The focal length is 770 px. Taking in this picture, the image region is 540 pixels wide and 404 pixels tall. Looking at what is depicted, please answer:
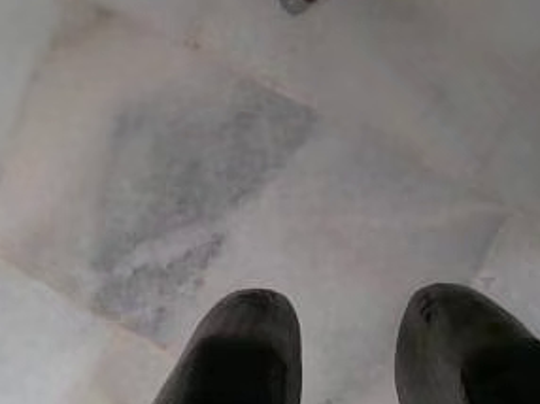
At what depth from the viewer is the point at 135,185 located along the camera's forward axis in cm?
72.4

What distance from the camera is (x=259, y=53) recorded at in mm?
716

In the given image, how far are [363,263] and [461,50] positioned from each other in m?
0.209

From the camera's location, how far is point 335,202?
68.5 centimetres

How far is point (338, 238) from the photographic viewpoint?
682 millimetres

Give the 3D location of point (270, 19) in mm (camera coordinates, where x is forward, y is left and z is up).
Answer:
(725, -1, 167)

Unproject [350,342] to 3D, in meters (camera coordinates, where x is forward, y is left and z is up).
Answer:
(0.671, -0.071, -0.125)

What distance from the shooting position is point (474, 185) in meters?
0.664

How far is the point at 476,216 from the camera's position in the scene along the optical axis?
2.168 ft

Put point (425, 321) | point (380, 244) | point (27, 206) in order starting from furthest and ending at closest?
point (27, 206) > point (380, 244) > point (425, 321)

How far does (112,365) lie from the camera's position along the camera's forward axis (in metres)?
0.714

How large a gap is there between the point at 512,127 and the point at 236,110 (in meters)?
0.244

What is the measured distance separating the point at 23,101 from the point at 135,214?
0.527 feet

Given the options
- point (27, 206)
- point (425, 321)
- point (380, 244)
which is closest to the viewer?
point (425, 321)

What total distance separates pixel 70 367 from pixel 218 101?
28.5 cm

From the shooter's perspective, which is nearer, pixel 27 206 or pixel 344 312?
pixel 344 312

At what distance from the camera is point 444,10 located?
698 mm

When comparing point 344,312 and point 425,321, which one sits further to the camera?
point 344,312

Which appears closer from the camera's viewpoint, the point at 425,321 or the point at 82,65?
the point at 425,321

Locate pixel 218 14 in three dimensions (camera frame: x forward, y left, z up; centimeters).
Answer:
(73.0, 4.8, 17.3)

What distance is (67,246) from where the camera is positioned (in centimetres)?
73.3

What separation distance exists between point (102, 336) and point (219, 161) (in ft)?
0.647

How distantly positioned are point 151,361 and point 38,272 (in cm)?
14.0
